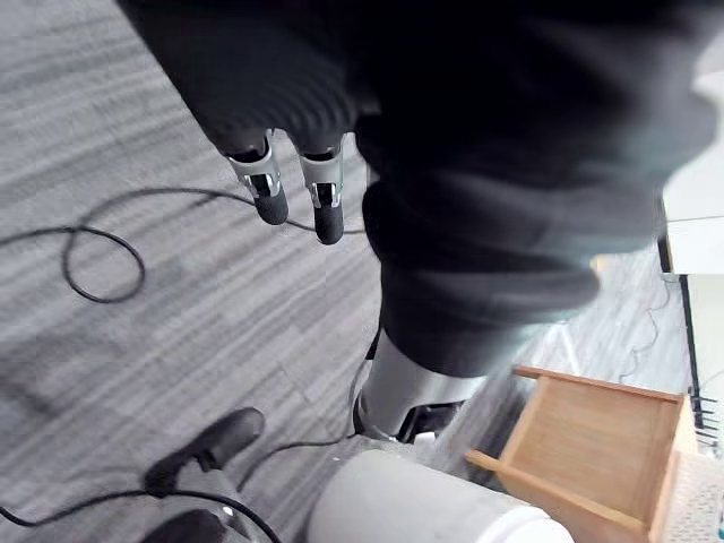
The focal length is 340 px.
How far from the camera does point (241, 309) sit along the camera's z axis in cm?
63.6

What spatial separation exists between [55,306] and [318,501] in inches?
23.37

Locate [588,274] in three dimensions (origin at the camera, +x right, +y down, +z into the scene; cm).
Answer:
(4.8, -0.2, 7.5)

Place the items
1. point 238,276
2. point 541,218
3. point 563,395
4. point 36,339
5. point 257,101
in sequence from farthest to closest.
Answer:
point 563,395 > point 238,276 > point 36,339 > point 257,101 > point 541,218

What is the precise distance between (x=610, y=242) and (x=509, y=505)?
20.96 inches

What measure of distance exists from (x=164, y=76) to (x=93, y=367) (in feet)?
1.511

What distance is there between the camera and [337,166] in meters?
0.146

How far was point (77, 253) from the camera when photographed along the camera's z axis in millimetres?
496

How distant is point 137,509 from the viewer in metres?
0.542

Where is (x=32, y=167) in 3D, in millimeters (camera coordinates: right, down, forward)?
(-454, -159, 461)

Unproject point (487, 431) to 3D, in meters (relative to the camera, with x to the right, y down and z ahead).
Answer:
(0.379, 0.474, 1.123)

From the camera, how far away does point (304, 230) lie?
27.96 inches

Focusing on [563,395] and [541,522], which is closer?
[541,522]

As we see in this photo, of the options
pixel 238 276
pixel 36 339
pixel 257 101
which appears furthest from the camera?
pixel 238 276

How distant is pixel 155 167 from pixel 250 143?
537mm

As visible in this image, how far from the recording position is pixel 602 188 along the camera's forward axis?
58mm

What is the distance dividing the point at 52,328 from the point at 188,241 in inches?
8.46

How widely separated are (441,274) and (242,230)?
2.033ft

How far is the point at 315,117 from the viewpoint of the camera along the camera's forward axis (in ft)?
0.316

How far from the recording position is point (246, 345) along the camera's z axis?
643mm

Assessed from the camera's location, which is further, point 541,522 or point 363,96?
point 541,522

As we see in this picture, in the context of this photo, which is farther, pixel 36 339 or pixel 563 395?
pixel 563 395

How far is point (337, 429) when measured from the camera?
2.534 feet
